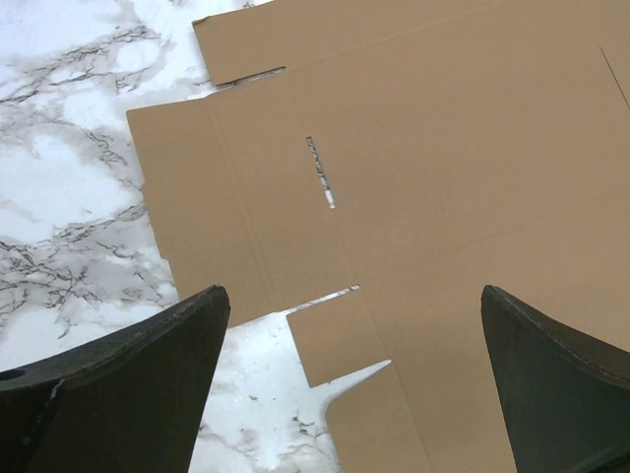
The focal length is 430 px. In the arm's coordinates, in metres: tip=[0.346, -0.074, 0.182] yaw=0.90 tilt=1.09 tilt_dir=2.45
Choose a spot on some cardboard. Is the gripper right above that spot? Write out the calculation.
Cardboard: at (499, 117)
Where the gripper would land: (355, 317)
Offset right in the image ~ 0.116 m
Offset up in the image ~ 0.157 m
Image right, in the arm's axes = (cos(yaw), sin(yaw)) = (cos(0.90), sin(0.90)) = (0.622, 0.783)
Image up, in the arm's axes = (-sin(yaw), cos(yaw)) = (-0.783, 0.622)
Move = offset right * image right + offset up * image up = 0.116 * (0.622, 0.783) + 0.157 * (-0.783, 0.622) = (-0.051, 0.188) m
Target = tip + move = (0.346, -0.074) + (-0.051, 0.188) = (0.295, 0.114) m
Length of the move = sqrt((-0.051)**2 + 0.188**2) = 0.195 m
Lined up (within 0.02 m)? 0.195 >= 0.02, so no
